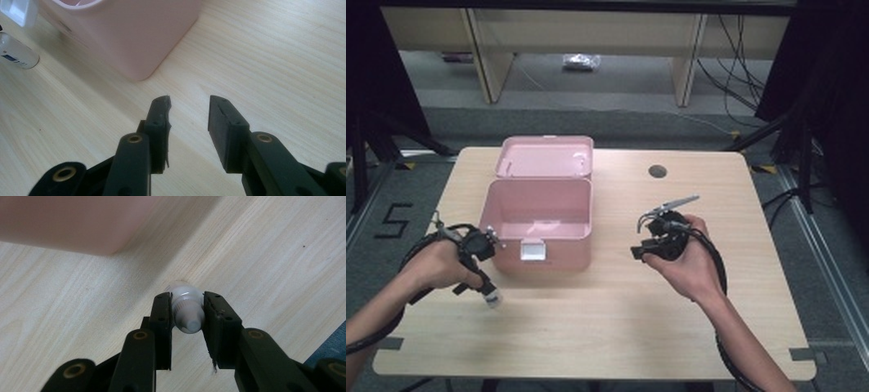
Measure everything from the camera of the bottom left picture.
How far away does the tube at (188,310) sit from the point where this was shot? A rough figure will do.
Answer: About 4 inches
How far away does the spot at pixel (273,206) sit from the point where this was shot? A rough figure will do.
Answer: About 6 inches
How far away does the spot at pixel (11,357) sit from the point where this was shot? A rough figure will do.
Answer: About 6 inches
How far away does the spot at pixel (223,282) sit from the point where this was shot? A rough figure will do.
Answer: About 6 inches
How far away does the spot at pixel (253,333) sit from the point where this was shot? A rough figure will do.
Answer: About 3 inches
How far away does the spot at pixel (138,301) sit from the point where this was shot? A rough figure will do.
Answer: About 6 inches
